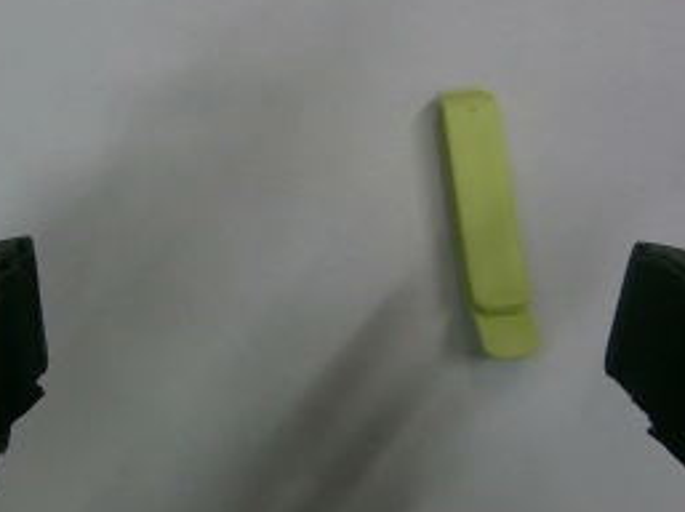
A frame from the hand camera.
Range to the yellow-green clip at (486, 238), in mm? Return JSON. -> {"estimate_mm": 137}
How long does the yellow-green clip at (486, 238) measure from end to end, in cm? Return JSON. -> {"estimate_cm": 6.5}
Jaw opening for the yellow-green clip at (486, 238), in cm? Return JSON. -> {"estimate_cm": 1.5}
